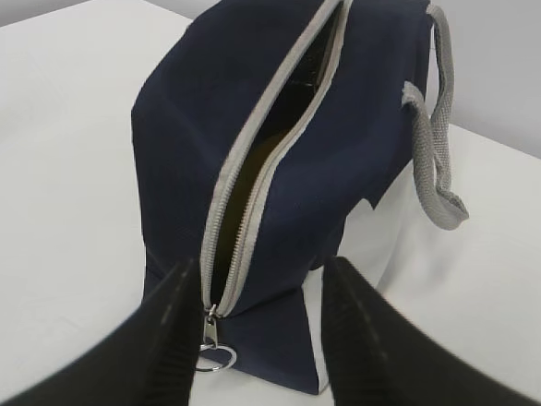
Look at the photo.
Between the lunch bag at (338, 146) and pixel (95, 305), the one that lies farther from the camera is pixel (95, 305).
